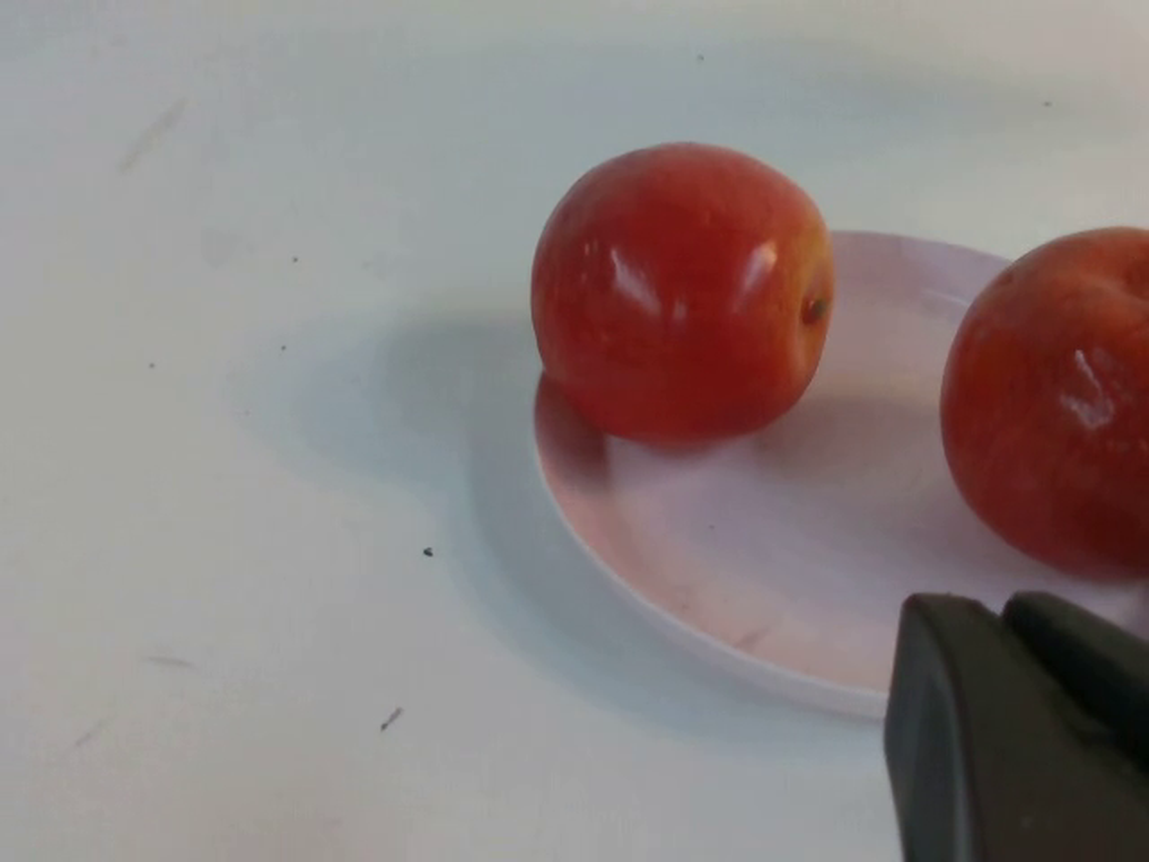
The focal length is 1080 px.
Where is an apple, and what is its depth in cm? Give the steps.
Location: (1047, 367)
Edge pixels: (1044, 245), (1044, 561)
Size in the image = 561 - 245 = 316 px
Real size ~ 7.4 cm
Depth = focal length * real size / size in the image = 1080 * 7.4 / 316 = 25.3 cm
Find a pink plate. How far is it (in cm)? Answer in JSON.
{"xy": [772, 548], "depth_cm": 27.6}
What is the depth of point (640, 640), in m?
0.26
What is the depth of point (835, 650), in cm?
25.3
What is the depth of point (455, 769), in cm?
23.2
